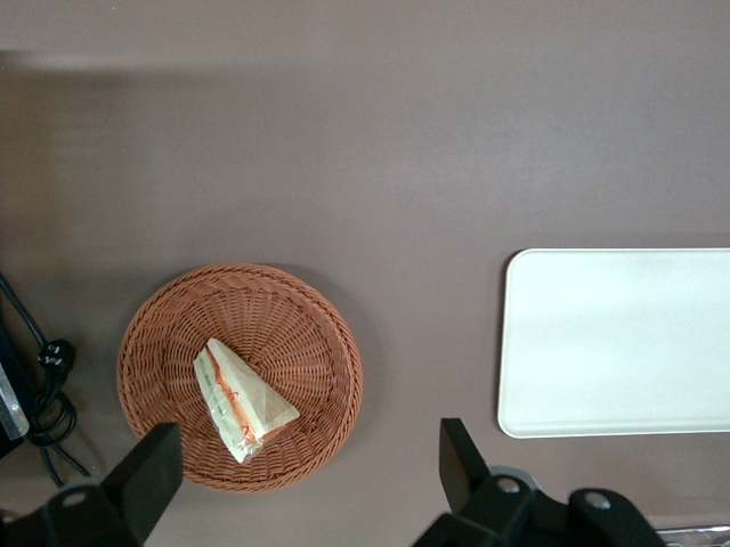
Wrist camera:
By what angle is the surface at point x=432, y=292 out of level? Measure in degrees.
0

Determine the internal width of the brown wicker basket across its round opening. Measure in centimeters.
27

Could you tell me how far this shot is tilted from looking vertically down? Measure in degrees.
10

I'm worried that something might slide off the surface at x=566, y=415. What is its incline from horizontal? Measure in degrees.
1

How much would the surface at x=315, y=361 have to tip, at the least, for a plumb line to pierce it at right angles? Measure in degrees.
4

